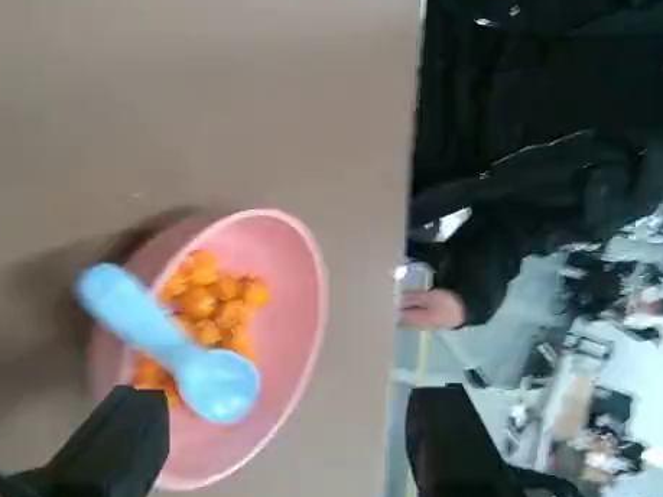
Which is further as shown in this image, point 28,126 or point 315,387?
point 315,387

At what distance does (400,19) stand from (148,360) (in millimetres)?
334

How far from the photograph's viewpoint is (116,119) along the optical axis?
0.25 metres

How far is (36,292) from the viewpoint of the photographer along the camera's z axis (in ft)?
0.77

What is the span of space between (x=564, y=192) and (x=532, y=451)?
1.52m

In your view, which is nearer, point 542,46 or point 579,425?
point 542,46

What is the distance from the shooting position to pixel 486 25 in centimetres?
75.5

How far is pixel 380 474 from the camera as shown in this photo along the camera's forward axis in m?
0.65

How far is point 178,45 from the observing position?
0.873ft

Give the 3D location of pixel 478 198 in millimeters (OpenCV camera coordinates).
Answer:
(234, -80, 887)

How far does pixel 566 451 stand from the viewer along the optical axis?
7.369 feet

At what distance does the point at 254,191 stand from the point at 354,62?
13.5cm

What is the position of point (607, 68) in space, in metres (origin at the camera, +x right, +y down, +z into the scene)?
(0.393, -0.257, 0.783)

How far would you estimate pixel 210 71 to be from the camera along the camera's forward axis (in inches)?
11.31

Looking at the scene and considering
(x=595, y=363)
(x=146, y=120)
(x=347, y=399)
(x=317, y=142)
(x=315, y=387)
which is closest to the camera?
(x=146, y=120)

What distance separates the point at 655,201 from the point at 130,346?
91.2 centimetres

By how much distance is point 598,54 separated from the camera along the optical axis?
775mm

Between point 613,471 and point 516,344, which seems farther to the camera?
point 516,344

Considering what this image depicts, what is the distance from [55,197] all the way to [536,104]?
0.73 metres

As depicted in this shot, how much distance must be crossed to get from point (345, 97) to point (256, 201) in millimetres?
116

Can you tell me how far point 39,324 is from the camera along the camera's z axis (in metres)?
0.24

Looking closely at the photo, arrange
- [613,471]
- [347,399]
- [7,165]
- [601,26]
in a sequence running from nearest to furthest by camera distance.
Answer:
[7,165]
[347,399]
[601,26]
[613,471]

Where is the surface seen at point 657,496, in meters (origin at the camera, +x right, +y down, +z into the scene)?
(3.035, 2.302, 5.290)
